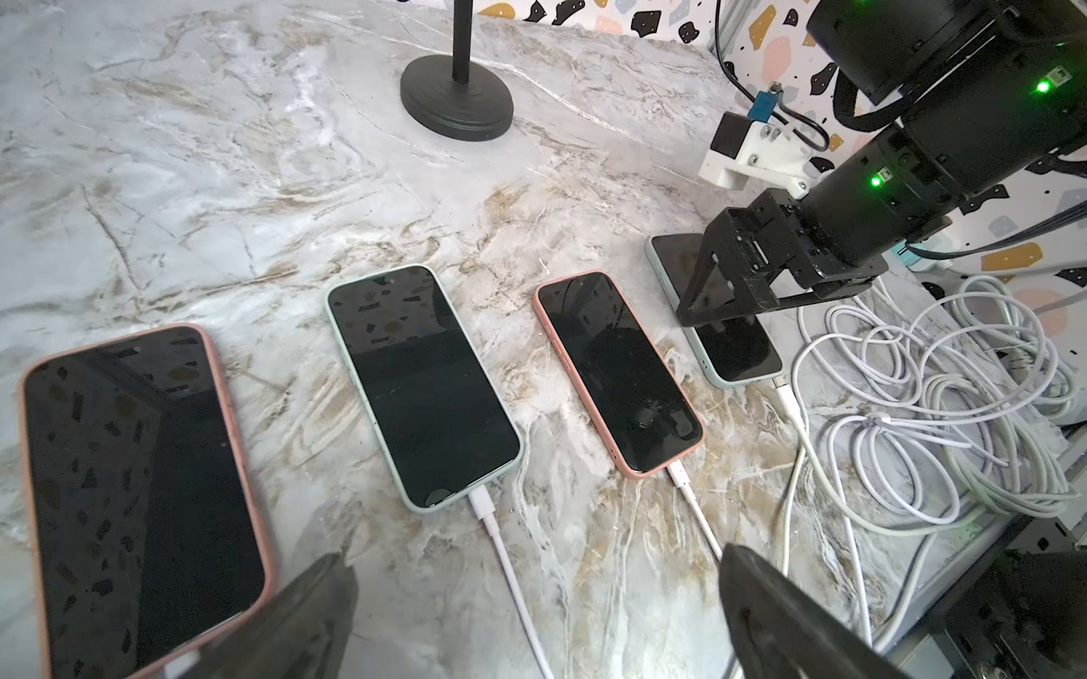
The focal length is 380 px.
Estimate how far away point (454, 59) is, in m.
0.357
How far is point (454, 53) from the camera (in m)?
0.352
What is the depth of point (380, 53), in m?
0.391
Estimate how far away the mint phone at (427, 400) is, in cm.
23.1
